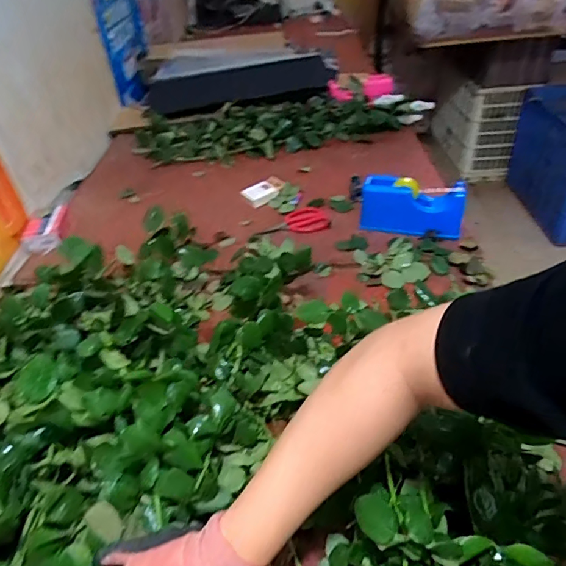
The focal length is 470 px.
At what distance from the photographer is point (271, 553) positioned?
0.388 m

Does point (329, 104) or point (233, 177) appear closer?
point (233, 177)

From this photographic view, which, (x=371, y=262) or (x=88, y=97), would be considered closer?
(x=371, y=262)

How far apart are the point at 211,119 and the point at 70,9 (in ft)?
1.683

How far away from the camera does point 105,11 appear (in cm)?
178.8

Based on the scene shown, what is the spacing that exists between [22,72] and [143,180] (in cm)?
37.2

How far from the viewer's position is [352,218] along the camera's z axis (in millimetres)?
1075

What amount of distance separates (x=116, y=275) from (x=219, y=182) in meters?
0.443

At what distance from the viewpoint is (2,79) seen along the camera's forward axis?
3.492 feet

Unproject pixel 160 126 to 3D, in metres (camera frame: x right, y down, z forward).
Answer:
(-0.400, -0.512, 1.553)

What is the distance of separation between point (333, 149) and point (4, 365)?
114.1 cm

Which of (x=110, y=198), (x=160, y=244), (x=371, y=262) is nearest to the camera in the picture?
(x=160, y=244)

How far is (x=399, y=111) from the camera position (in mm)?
1594

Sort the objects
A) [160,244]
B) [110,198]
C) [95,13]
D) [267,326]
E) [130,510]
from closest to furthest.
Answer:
[130,510]
[267,326]
[160,244]
[110,198]
[95,13]

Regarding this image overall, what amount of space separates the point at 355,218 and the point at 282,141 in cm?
54.3

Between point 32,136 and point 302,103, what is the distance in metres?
0.865

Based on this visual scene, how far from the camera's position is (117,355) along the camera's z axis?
606 mm

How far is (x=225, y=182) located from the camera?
1286mm

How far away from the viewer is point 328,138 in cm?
150.3

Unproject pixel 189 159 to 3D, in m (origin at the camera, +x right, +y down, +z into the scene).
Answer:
(-0.271, -0.359, 1.380)

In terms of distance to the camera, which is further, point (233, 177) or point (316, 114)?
point (316, 114)

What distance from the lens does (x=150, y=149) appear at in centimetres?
143.9

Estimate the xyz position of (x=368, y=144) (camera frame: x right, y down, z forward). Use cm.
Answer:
(26.6, -43.4, 148.2)
